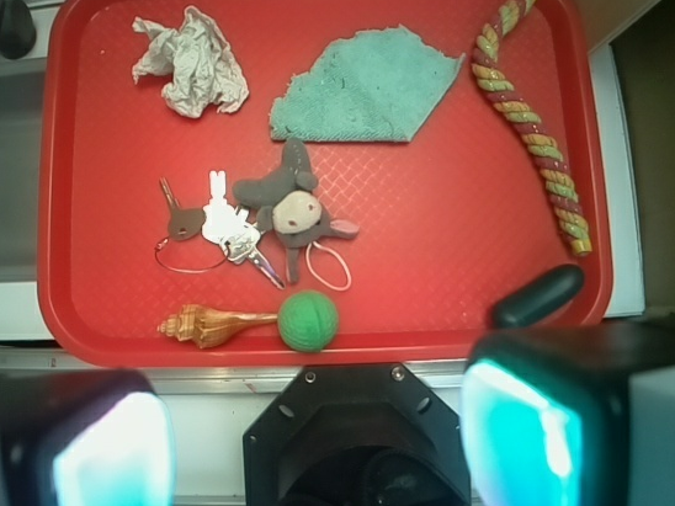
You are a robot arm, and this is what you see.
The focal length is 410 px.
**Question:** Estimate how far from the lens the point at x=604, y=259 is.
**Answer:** 29.2 centimeters

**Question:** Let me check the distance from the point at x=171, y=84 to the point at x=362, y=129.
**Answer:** 13.8 centimeters

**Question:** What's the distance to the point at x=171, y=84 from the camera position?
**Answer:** 27.3 centimeters

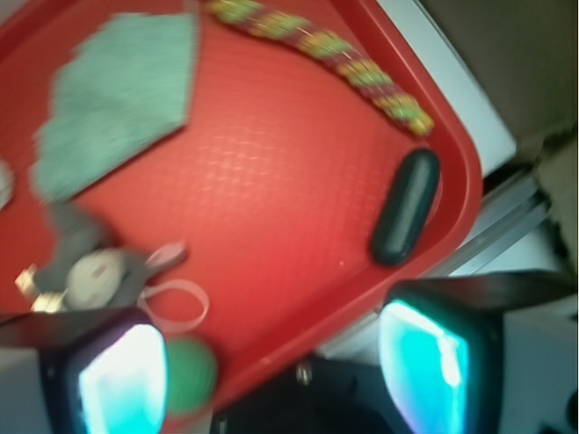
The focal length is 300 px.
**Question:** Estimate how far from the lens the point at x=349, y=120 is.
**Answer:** 19.3 centimeters

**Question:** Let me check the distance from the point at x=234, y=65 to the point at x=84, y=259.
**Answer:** 14.8 centimeters

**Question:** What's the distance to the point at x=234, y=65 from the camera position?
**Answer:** 19.2 centimeters

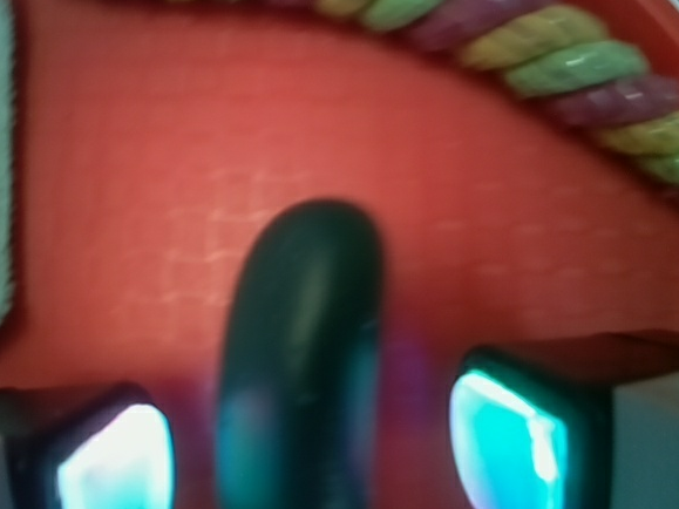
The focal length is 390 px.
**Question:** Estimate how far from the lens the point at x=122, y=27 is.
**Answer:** 7.9 centimeters

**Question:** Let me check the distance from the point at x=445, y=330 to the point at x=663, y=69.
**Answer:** 7.2 centimeters

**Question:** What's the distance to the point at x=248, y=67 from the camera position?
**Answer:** 8.0 centimeters

